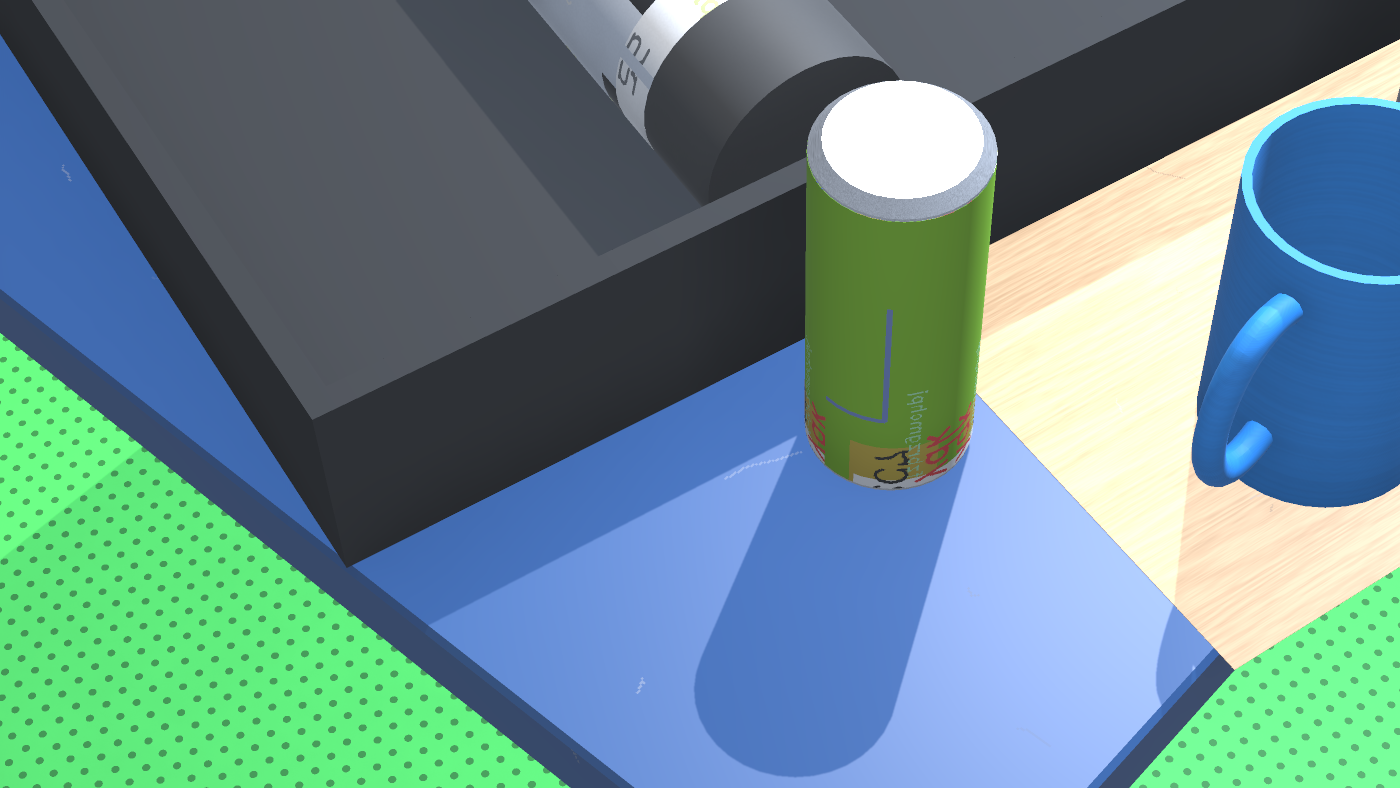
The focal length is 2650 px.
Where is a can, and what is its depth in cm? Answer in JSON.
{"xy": [895, 280], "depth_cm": 74.3}
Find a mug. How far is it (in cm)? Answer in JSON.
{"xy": [1309, 313], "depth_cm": 75.2}
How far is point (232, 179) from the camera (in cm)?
91.2
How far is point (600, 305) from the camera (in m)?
0.793
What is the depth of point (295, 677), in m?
1.699
